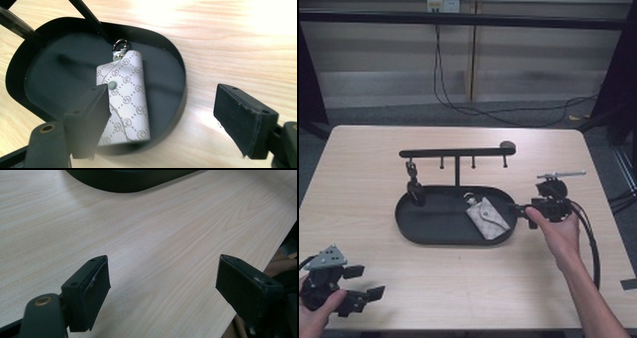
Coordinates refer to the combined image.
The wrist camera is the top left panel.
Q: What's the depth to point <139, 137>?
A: 14.6 cm.
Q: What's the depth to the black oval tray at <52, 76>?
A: 24.9 cm.
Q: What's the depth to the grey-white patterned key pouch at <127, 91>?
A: 16.5 cm.
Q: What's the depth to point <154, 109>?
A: 17.6 cm.
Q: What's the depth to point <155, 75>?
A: 19.2 cm.
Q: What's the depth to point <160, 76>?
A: 19.0 cm.
